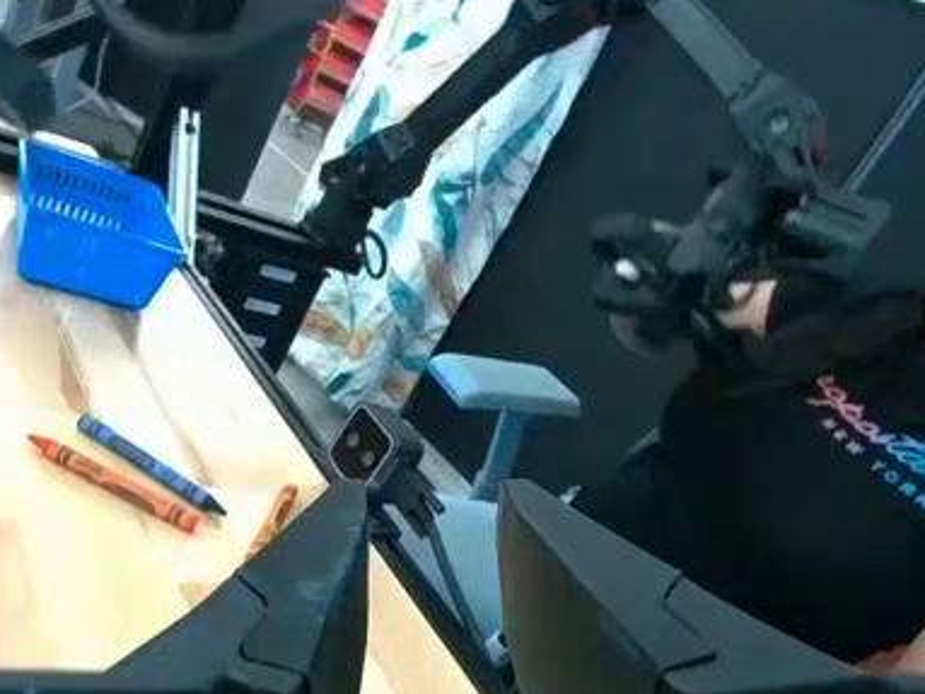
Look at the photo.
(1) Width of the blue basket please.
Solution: about 10.9 cm
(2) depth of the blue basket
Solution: about 53.1 cm
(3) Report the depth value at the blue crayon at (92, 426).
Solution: about 41.8 cm
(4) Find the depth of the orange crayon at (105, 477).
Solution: about 38.7 cm
